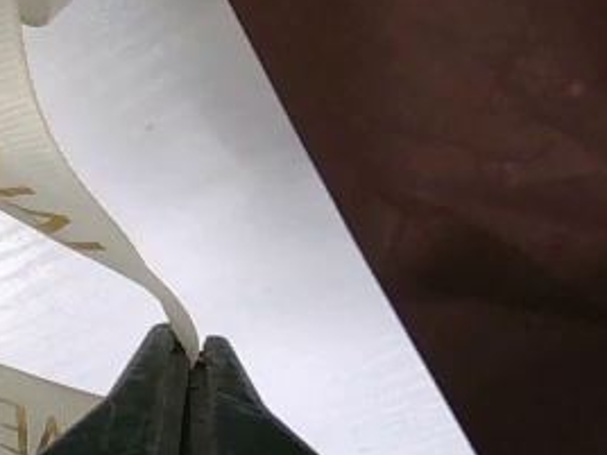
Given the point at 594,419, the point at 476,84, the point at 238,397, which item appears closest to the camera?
the point at 238,397

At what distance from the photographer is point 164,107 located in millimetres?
175

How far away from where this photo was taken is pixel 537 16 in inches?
6.24

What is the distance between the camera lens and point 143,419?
0.10 meters

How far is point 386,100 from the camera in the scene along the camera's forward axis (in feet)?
0.55

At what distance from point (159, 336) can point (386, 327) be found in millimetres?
74

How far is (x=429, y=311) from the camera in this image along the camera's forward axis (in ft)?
0.63

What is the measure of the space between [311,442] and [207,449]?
0.13 metres

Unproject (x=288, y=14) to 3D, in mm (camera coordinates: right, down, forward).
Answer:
(-3, -38, 162)

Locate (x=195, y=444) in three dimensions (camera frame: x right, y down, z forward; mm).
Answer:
(-12, 24, 97)

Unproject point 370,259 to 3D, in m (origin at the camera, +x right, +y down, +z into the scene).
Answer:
(0.013, 0.007, 0.187)

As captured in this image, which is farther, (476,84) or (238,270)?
(238,270)

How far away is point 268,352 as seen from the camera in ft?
0.68

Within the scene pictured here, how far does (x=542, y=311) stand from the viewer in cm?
18.7

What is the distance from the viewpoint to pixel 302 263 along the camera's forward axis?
7.54 inches

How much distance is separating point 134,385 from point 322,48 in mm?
79

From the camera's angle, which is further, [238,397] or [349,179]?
[349,179]

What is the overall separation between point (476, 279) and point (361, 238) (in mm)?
25

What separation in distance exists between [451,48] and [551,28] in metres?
0.02

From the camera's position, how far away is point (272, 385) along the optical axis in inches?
8.38

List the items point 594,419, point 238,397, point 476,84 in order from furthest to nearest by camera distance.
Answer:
1. point 594,419
2. point 476,84
3. point 238,397

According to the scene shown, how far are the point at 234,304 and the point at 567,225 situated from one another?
0.07m
